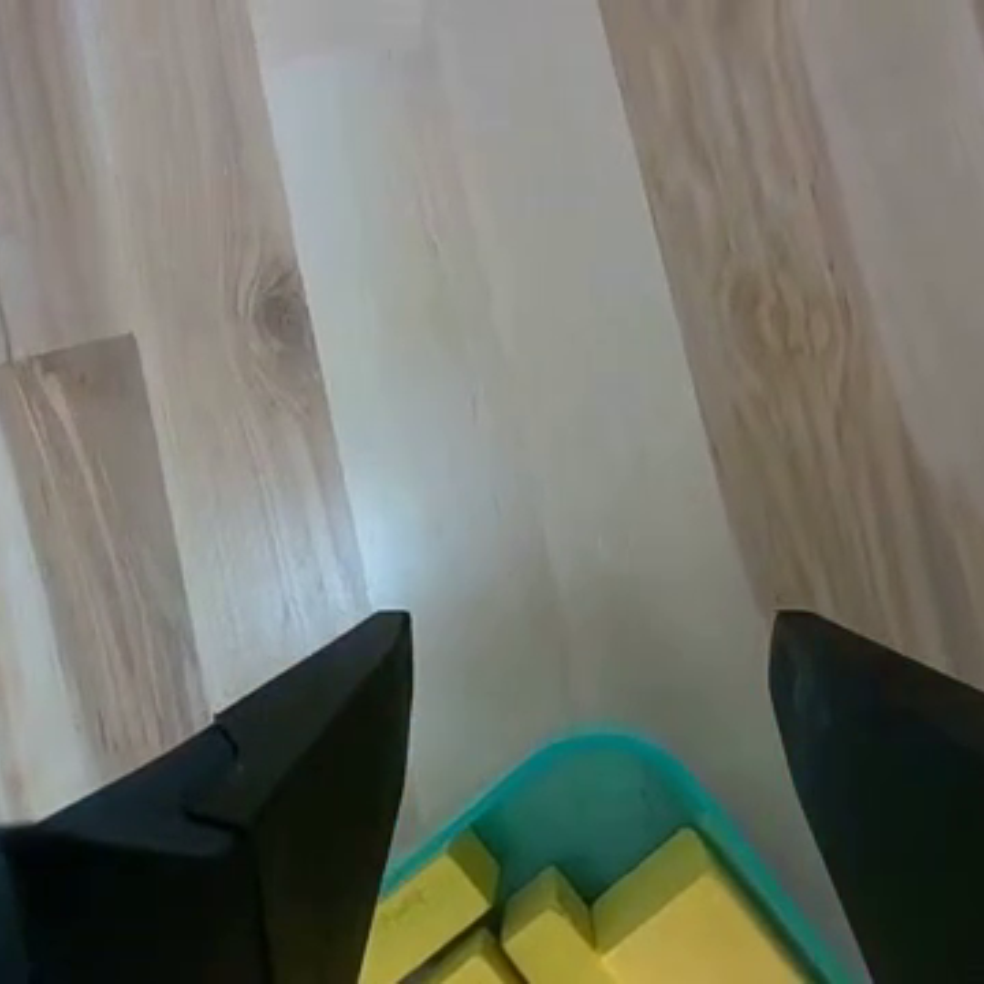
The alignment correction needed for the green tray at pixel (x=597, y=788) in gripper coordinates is 9 mm to the right and 78 mm down.
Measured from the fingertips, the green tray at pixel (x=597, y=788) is 109 mm away.
